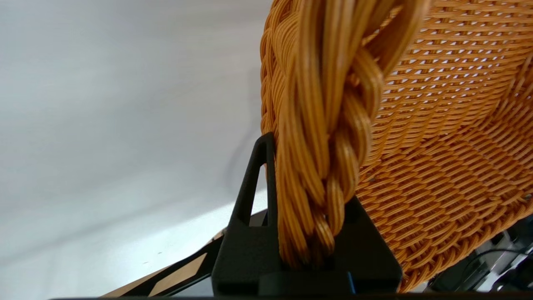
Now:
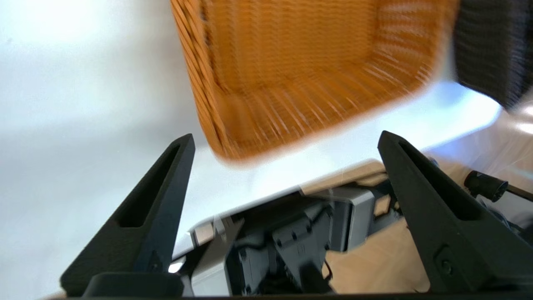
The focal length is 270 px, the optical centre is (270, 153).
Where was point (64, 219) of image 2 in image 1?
[65, 247]
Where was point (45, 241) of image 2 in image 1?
[43, 272]
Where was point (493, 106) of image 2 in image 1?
out of view
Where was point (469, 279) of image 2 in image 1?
on the gripper
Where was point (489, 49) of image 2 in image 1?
out of view
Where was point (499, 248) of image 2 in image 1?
on the gripper
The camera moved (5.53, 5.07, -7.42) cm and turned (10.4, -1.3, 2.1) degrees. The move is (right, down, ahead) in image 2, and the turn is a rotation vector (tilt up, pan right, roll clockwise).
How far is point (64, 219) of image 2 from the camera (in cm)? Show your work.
Same point in image 1: (65, 247)
Lens distortion: small
Without the rotation = (65, 247) rotated by (-10.4, 1.3, -2.1) degrees = (62, 312)
Parallax in y = 312 − 219 = 93 px
Pixels from centre = 312 − 153 = 159 px
Depth = (focal length × move down − pixels from centre × move ahead) ÷ parallax = (270 × 5.07 − 159 × (-7.42)) ÷ 93 = (1368.9 − (-1179.78)) ÷ 93 = 2548.68 ÷ 93 = 27.4 cm
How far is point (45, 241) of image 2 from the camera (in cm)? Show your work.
Same point in image 1: (43, 272)
Lens distortion: small
Without the rotation = (43, 272) rotated by (-10.4, 1.3, -2.1) degrees = (35, 343)
Parallax in y = 343 − 241 = 102 px
Pixels from centre = 343 − 153 = 190 px
Depth = (focal length × move down − pixels from centre × move ahead) ÷ parallax = (270 × 5.07 − 190 × (-7.42)) ÷ 102 = (1368.9 − (-1409.8)) ÷ 102 = 2778.7 ÷ 102 = 27.2 cm
